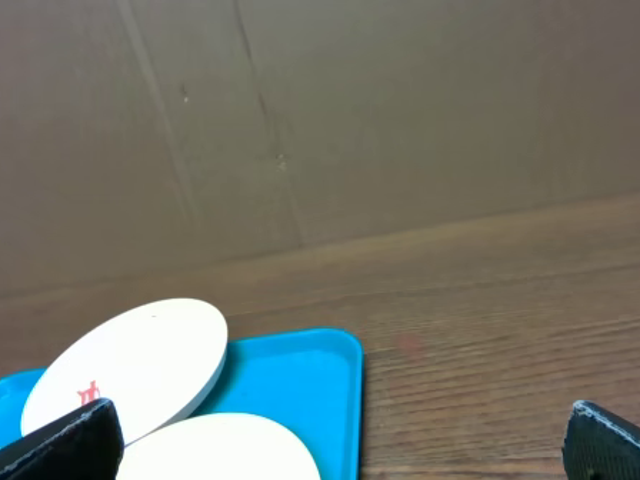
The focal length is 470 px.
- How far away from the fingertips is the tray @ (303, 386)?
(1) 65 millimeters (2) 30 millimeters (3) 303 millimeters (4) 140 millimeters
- 3
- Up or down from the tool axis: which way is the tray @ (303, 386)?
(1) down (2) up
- 1
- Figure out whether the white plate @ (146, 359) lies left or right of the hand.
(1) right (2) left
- 2
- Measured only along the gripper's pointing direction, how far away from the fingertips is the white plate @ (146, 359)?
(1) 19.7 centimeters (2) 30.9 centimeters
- 2
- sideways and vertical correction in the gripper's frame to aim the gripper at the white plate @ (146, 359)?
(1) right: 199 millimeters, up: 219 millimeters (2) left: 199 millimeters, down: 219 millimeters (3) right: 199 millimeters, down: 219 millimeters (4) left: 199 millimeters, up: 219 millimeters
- 2
